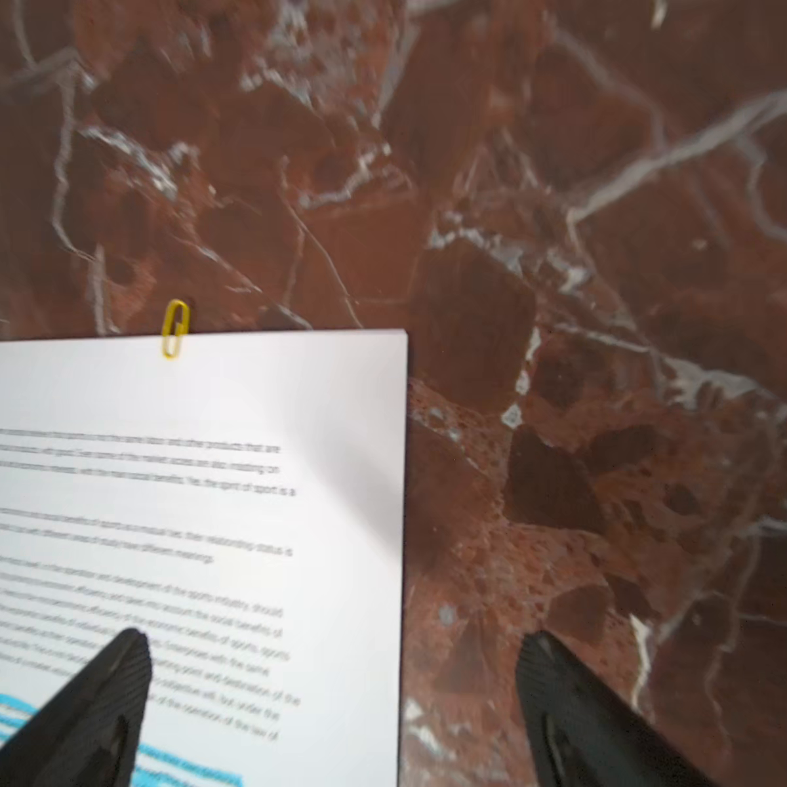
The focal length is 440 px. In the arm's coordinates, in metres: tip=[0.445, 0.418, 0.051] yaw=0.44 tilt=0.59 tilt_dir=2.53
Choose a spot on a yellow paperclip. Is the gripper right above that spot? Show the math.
Yellow paperclip: at (181, 326)
Going straight down, the gripper lands at: (380, 577)
Gap right in the image ≈ -0.075 m
Gap up in the image ≈ 0.077 m
Image right, in the arm's axes = (cos(yaw), sin(yaw)) = (cos(0.44), sin(0.44)) = (0.905, 0.426)
Image up, in the arm's axes = (-sin(yaw), cos(yaw)) = (-0.426, 0.905)
Move = gap right × image right + gap up × image up = -0.075 × (0.905, 0.426) + 0.077 × (-0.426, 0.905) = (-0.101, 0.038) m
Goal = tip + move = (0.445, 0.418) + (-0.101, 0.038) = (0.344, 0.456) m
Length of the move = √((-0.101)² + 0.038²) = 0.108 m
Lined up (within 0.02 m)? 0.108 ≥ 0.02, so no
